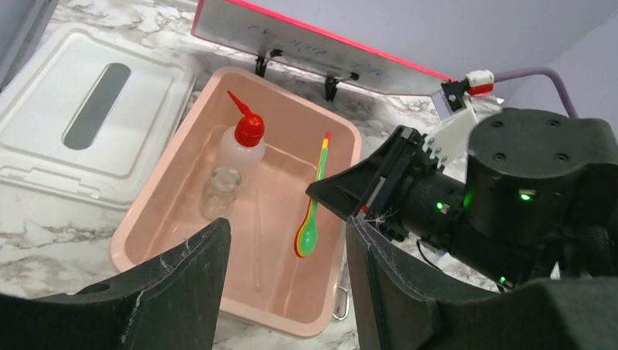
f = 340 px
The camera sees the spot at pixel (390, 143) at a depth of 29 cm.
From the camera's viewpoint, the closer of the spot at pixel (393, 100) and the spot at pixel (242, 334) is the spot at pixel (242, 334).
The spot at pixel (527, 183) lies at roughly 16 cm from the camera.
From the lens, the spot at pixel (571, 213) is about 18 cm away.
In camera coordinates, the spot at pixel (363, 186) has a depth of 31 cm.
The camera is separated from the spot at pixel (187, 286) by 9 cm.
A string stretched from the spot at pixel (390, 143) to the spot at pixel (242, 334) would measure 30 cm.
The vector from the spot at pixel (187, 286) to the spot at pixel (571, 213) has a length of 20 cm.
